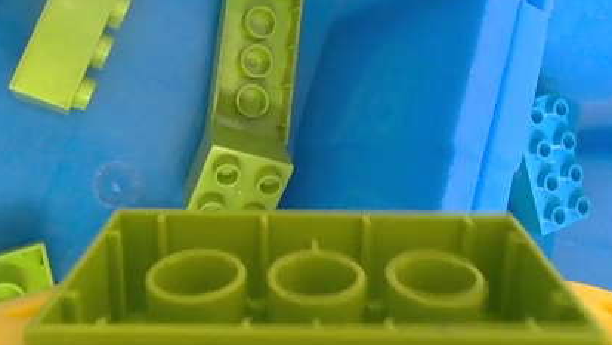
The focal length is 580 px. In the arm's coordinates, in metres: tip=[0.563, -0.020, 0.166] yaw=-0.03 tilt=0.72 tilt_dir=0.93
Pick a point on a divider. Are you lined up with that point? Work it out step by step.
Divider: pixel (516, 33)
Going straight down, the gripper lands at: (323, 308)
Error right in the image ≈ 0.075 m
Error up in the image ≈ 0.058 m
Image right, in the arm's axes = (cos(yaw), sin(yaw)) = (cos(-0.03), sin(-0.03)) = (1.000, -0.030)
Image up, in the arm's axes = (-sin(yaw), cos(yaw)) = (0.030, 1.000)
Move = error right × image right + error up × image up = 0.075 × (1.000, -0.030) + 0.058 × (0.030, 1.000) = (0.077, 0.056) m
Goal = tip + move = (0.563, -0.020) + (0.077, 0.056) = (0.640, 0.036) m
Length of the move = √(0.077² + 0.056²) = 0.095 m
Lined up (within 0.02 m)? 0.095 ≥ 0.02, so no
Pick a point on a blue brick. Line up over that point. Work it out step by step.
Blue brick: pixel (549, 172)
Going straight down, the gripper lands at: (323, 308)
Error right in the image ≈ 0.176 m
Error up in the image ≈ 0.016 m
Image right, in the arm's axes = (cos(yaw), sin(yaw)) = (cos(-0.03), sin(-0.03)) = (1.000, -0.030)
Image up, in the arm's axes = (-sin(yaw), cos(yaw)) = (0.030, 1.000)
Move = error right × image right + error up × image up = 0.176 × (1.000, -0.030) + 0.016 × (0.030, 1.000) = (0.176, 0.011) m
Goal = tip + move = (0.563, -0.020) + (0.176, 0.011) = (0.739, -0.009) m
Length of the move = √(0.176² + 0.011²) = 0.176 m
Already lined up (within 0.02 m)? 0.176 ≥ 0.02, so no
